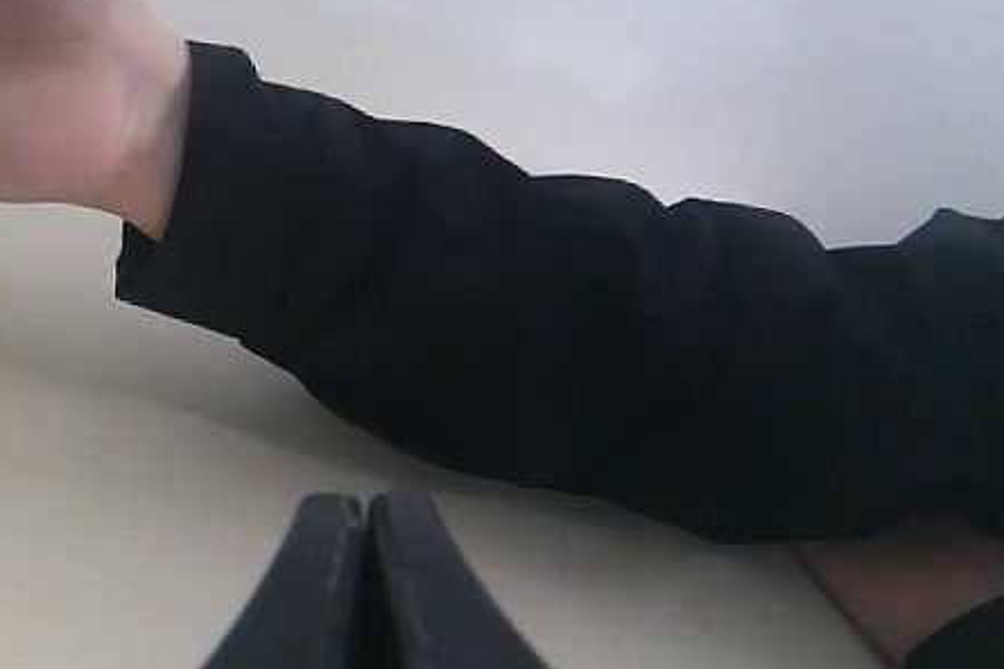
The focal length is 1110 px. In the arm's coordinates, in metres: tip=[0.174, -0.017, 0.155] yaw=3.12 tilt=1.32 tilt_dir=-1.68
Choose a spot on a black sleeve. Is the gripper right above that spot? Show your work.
Black sleeve: pixel (539, 331)
Spot straight below the gripper: below the picture
Gap right in the picture ≈ 0.110 m
Gap up in the picture ≈ 0.219 m
Picture right, in the arm's axes = (cos(yaw), sin(yaw)) = (cos(3.12), sin(3.12)) = (-1.000, 0.022)
Picture up, in the arm's axes = (-sin(yaw), cos(yaw)) = (-0.022, -1.000)
Move = gap right · picture right + gap up · picture up = 0.110 · (-1.000, 0.022) + 0.219 · (-0.022, -1.000) = (-0.115, -0.217) m
Target = tip + move = (0.174, -0.017) + (-0.115, -0.217) = (0.059, -0.234) m
Distance to move = √((-0.115)² + (-0.217)²) = 0.246 m
Lined up (within 0.02 m)? 0.246 ≥ 0.02, so no
